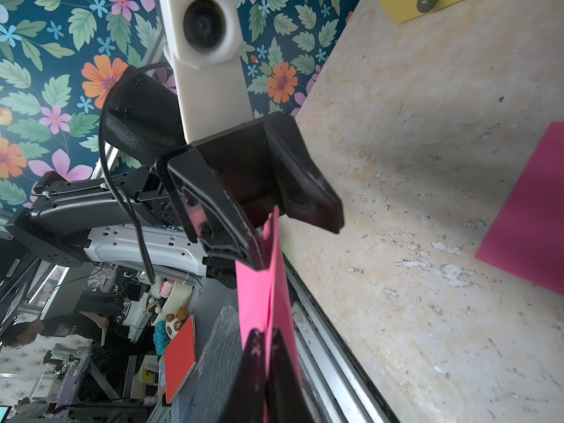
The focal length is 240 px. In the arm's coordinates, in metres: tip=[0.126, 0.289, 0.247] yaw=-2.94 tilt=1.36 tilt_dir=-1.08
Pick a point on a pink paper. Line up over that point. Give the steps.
Pink paper: at (533, 244)
Spot straight below the gripper: (487, 396)
Error right in the image ≈ 0.089 m
Error up in the image ≈ 0.094 m
Image right, in the arm's axes = (cos(yaw), sin(yaw)) = (cos(-2.94), sin(-2.94)) = (-0.980, -0.200)
Image up, in the arm's axes = (-sin(yaw), cos(yaw)) = (0.200, -0.980)
Move = error right * image right + error up * image up = 0.089 * (-0.980, -0.200) + 0.094 * (0.200, -0.980) = (-0.068, -0.110) m
Goal = tip + move = (0.126, 0.289) + (-0.068, -0.110) = (0.058, 0.179) m
Distance to move = sqrt((-0.068)^2 + (-0.110)^2) = 0.129 m
Lined up already (within 0.02 m)? 0.129 >= 0.02, so no
